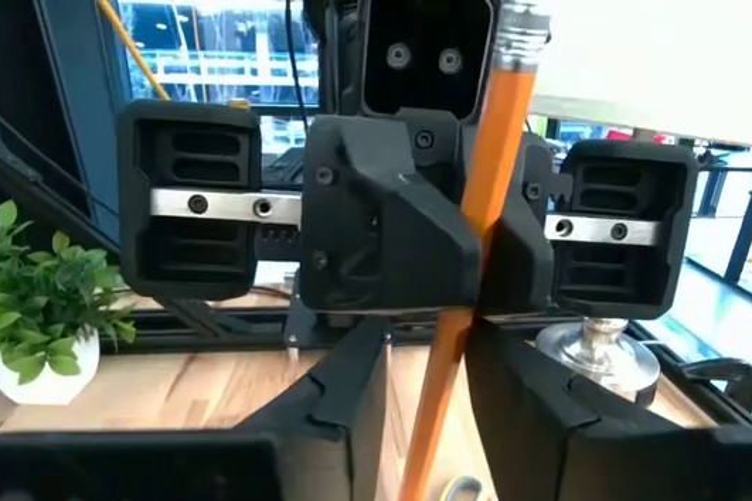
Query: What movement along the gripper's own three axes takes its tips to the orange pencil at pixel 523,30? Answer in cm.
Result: Head 1.3 centimetres to the right, 6.5 centimetres up and 0.8 centimetres back.
